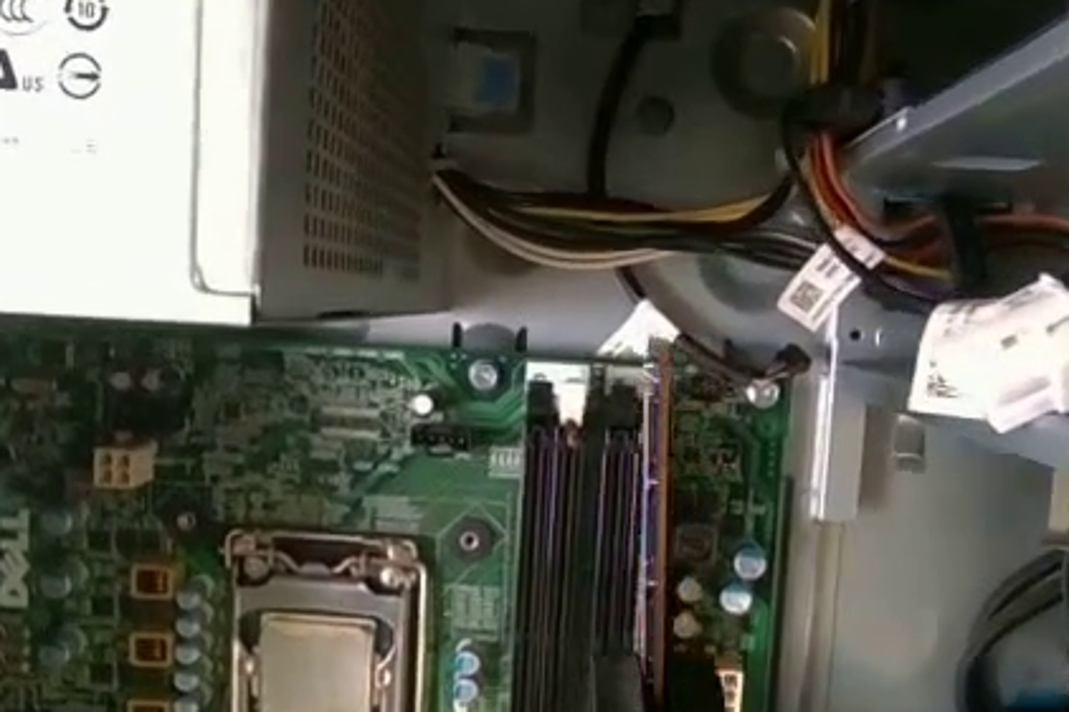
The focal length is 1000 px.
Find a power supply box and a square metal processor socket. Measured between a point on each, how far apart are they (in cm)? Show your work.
Power supply box: pixel (97, 16), depth ~ 11.4 cm
Square metal processor socket: pixel (315, 657), depth ~ 26.2 cm
Gap in the image plane ~ 11.5 cm
Depth gap = 26.2 - 11.4 = 14.8 cm
Total distance = sqrt(gap in the image plane**2 + depth gap**2) = sqrt(11.5**2 + 14.8**2) = 18.7 cm
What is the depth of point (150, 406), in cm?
26.1
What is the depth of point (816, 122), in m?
0.20
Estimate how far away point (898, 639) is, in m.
0.28
